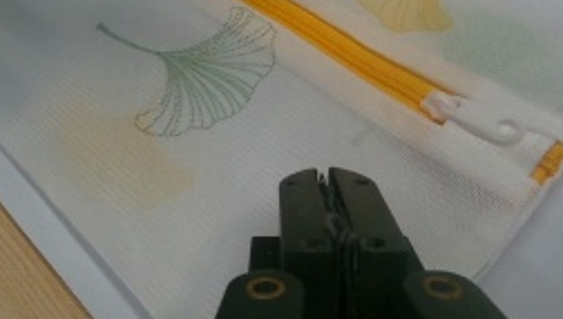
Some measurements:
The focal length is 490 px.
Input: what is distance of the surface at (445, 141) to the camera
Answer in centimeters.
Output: 13.0 centimeters
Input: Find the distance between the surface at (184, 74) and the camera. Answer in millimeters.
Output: 160 millimeters
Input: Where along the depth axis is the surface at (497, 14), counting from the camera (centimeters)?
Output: 14.9 centimeters
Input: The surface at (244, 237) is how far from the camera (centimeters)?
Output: 12.2 centimeters
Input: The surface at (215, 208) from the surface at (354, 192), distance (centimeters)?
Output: 5.7 centimeters
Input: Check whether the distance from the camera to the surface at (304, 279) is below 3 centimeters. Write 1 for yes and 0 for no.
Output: 0
